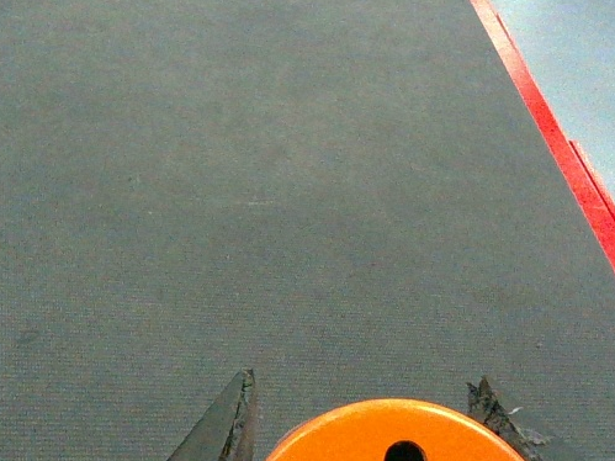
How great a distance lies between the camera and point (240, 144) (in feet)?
1.323

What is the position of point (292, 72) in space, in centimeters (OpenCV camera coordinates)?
(-1.5, -15.6, 49.4)

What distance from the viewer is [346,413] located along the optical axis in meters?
0.065

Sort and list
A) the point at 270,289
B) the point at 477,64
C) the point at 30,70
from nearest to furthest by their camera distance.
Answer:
the point at 270,289 < the point at 30,70 < the point at 477,64

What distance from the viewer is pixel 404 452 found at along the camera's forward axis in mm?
64

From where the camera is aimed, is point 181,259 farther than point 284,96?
No

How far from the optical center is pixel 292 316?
299mm

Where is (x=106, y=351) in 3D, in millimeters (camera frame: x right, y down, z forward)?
(-111, 67, 268)

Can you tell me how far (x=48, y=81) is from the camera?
432 millimetres

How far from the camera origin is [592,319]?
326mm

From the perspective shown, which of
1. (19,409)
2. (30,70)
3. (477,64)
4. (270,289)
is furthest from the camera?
(477,64)

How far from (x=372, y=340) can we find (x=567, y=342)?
130mm

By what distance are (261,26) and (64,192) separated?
0.311 metres

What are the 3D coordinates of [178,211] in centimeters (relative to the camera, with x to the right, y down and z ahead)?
(-9.0, -1.3, 34.4)

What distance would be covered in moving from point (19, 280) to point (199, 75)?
0.257 m

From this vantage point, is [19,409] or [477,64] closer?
[19,409]

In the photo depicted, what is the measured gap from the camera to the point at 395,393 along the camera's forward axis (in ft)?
0.892

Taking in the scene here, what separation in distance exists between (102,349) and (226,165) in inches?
6.69

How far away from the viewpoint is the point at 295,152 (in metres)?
0.406

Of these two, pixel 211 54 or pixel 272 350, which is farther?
pixel 211 54

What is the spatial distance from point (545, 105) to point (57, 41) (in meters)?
0.490

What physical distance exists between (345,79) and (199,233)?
252 millimetres

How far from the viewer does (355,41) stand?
22.01 inches
